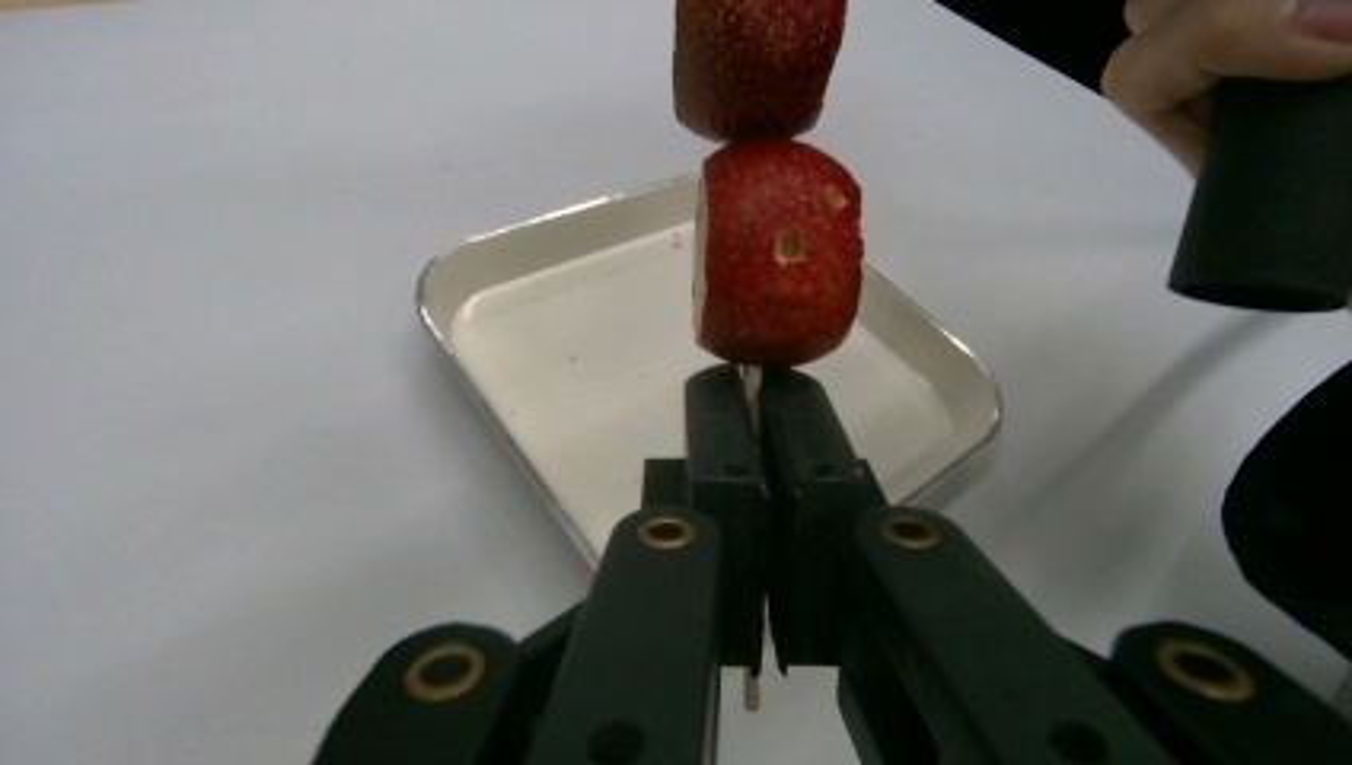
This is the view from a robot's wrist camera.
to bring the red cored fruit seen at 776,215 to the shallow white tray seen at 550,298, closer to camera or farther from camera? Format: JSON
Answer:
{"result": "farther"}
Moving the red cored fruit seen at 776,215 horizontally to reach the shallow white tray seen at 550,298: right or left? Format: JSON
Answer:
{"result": "left"}
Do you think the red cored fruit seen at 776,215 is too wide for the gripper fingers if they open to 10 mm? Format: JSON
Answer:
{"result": true}
